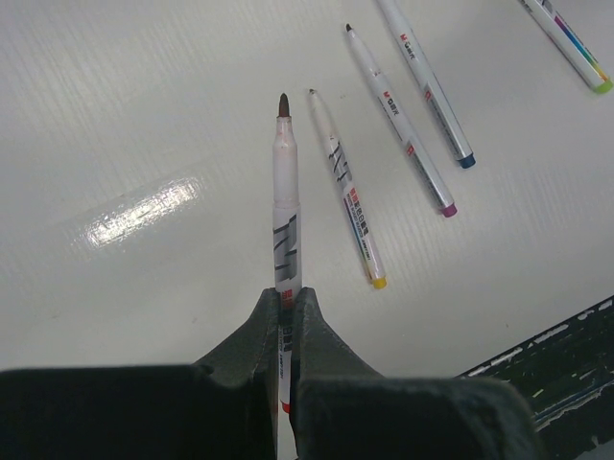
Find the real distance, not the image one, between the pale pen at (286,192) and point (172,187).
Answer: Best guess: 4.8 in.
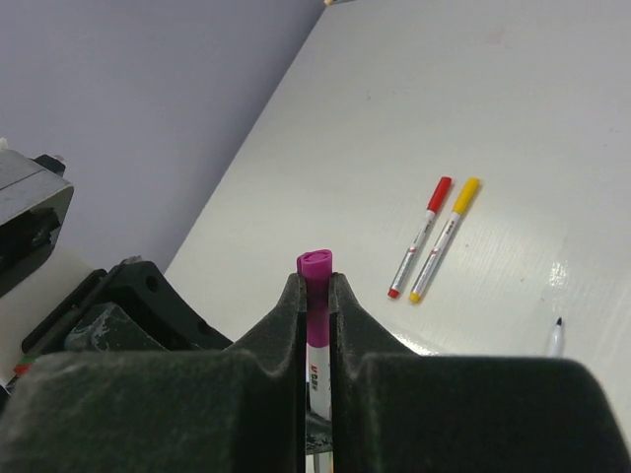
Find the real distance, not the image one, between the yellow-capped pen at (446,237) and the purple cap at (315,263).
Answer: Best guess: 11.0 in.
